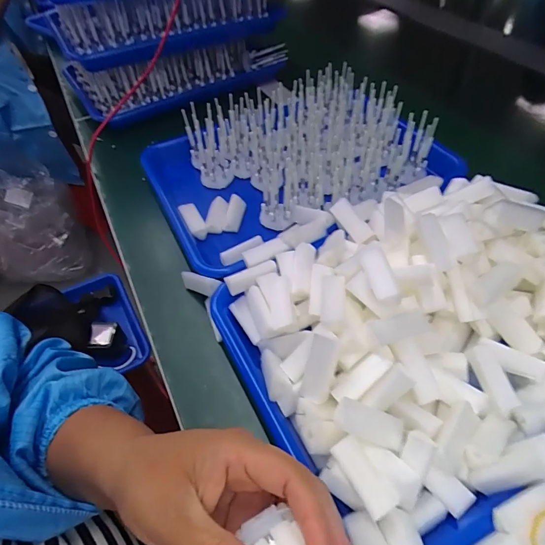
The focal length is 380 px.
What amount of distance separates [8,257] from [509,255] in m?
1.327

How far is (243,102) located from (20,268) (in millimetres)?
1082

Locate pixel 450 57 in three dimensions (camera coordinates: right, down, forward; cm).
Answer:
(45.8, -55.5, 99.1)

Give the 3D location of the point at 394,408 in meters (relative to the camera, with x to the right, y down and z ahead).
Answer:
(0.083, 0.093, 0.261)

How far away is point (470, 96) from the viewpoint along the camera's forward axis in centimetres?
117.6

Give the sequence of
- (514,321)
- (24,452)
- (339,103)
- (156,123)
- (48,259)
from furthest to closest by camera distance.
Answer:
(48,259), (156,123), (339,103), (514,321), (24,452)

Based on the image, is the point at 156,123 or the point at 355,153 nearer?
the point at 355,153

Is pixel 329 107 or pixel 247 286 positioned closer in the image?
pixel 247 286

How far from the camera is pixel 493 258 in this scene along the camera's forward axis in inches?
12.28

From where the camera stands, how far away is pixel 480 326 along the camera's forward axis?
0.311 metres

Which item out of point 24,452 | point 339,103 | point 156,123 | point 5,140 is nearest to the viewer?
point 24,452

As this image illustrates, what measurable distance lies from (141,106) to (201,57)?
121 mm

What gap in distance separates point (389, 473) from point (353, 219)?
223 millimetres

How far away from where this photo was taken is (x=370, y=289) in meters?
0.277

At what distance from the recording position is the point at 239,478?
0.635ft

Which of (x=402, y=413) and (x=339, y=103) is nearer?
(x=402, y=413)

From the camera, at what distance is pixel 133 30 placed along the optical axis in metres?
0.536

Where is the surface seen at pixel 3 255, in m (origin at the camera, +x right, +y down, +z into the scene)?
(-0.826, -0.051, 1.177)

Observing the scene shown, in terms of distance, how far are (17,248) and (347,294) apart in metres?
1.197

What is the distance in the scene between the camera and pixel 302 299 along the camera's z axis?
0.328m

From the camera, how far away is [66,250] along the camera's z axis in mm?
1218

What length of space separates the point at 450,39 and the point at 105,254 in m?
1.181

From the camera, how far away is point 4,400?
0.269 m
